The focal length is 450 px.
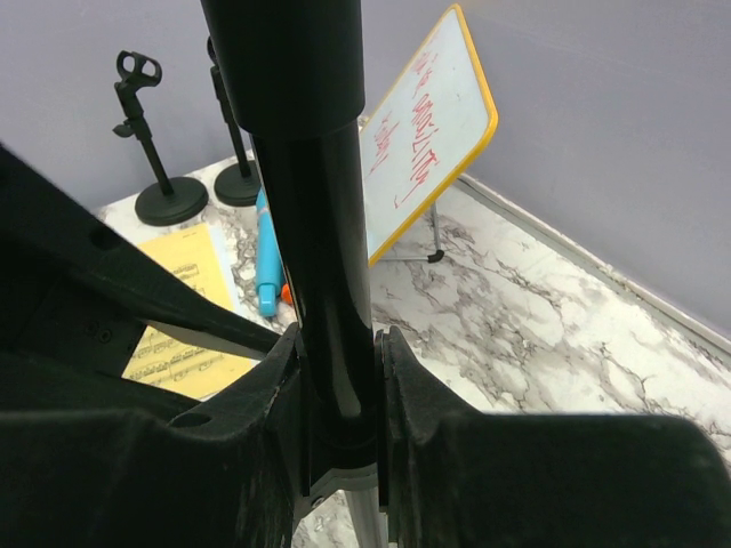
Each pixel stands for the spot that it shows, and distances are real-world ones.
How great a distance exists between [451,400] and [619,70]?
19.52 inches

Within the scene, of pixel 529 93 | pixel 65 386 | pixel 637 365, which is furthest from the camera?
pixel 529 93

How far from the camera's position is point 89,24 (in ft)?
2.037

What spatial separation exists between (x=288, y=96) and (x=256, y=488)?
6.0 cm

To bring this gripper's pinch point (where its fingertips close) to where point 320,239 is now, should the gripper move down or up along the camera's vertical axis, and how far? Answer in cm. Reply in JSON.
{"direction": "up", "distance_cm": 2.7}

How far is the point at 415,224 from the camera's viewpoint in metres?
0.644

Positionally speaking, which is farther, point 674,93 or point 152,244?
point 152,244

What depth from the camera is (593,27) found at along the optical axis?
0.451 m

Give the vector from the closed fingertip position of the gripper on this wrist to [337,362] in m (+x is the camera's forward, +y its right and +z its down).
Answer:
(-0.041, -0.002, 0.001)

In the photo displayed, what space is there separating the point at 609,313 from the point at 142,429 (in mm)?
565

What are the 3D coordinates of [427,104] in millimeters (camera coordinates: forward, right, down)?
(495, 65, -192)

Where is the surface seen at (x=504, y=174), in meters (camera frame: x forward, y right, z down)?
(0.658, 0.199, -0.152)

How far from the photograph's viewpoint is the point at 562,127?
538 mm

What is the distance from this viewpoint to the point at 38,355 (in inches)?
5.57

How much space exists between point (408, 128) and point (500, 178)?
0.215 metres

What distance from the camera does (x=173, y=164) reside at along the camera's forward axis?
80.3 cm

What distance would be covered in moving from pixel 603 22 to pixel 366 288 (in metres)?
0.486

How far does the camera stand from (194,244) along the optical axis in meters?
0.641

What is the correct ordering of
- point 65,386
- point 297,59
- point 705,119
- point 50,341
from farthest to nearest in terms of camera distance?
point 705,119
point 50,341
point 65,386
point 297,59

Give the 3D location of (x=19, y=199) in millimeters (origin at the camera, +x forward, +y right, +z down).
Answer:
(127, -100, -22)

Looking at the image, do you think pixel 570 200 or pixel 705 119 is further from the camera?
pixel 570 200

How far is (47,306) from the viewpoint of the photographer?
15.4cm

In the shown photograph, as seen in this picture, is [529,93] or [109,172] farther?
[109,172]

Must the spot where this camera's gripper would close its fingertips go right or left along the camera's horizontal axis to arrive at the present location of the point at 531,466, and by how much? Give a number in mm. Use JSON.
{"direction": "right", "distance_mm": 17}

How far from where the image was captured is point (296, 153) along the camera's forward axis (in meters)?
0.073

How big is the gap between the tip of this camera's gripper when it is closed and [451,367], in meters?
0.352

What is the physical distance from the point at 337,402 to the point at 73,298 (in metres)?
0.114
